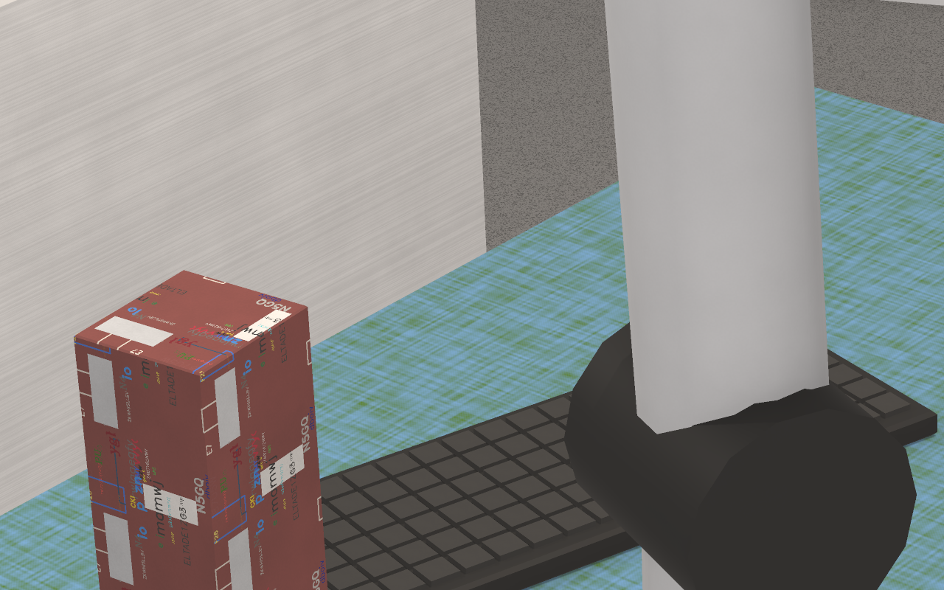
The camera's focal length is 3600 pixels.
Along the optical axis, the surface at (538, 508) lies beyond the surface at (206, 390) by 0.2 metres.
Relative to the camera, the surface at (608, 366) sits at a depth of 1.5 metres.
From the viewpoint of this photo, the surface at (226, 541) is 1.5 metres away.
